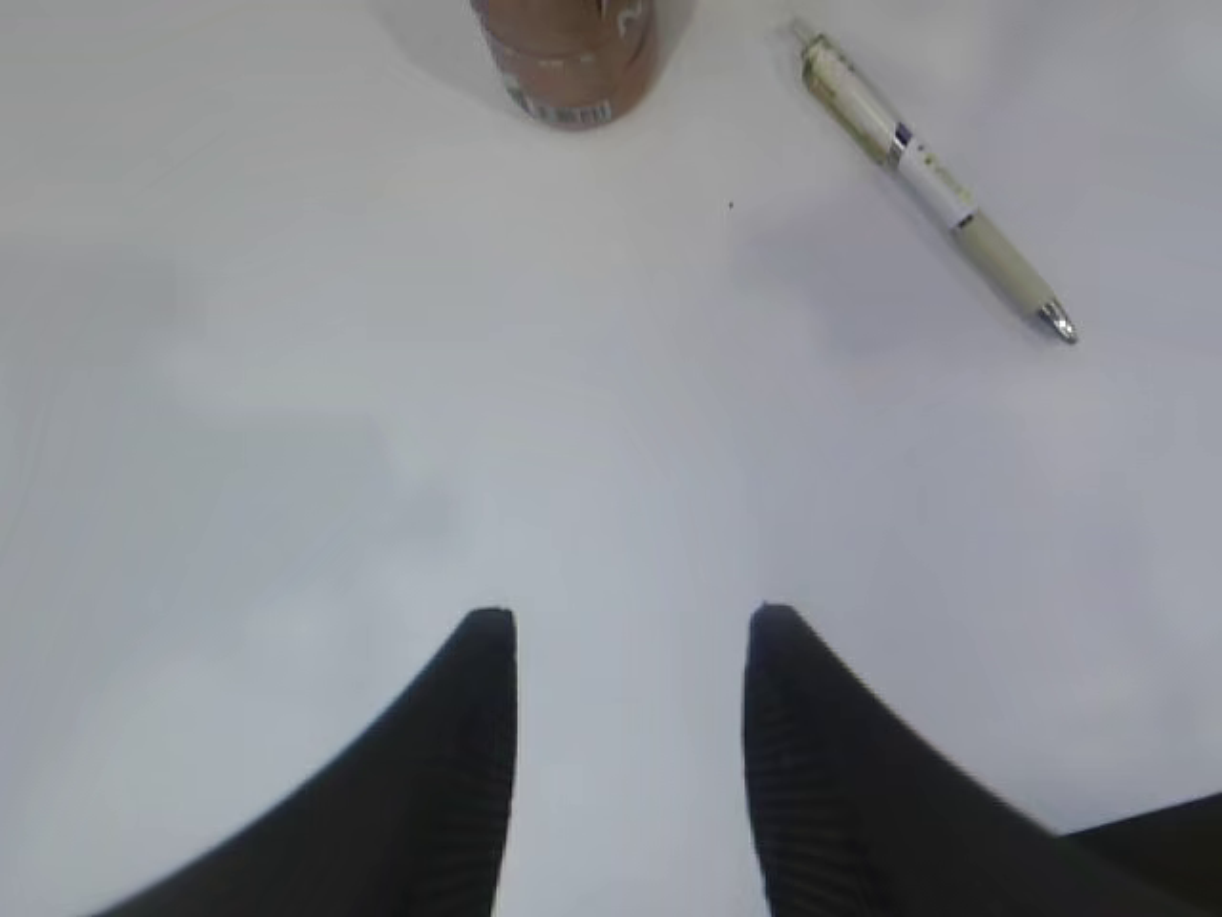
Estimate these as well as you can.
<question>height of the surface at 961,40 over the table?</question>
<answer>0.0 cm</answer>
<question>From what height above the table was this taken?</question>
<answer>32.7 cm</answer>
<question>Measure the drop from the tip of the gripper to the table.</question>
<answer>20.4 cm</answer>
